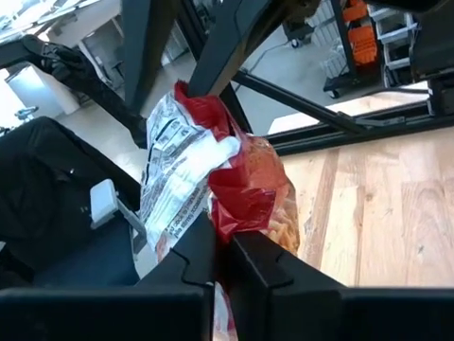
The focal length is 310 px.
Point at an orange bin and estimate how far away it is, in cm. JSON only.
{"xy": [360, 34], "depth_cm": 217.8}
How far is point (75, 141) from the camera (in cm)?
128.4
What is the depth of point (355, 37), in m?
2.207
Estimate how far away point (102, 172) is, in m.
1.314
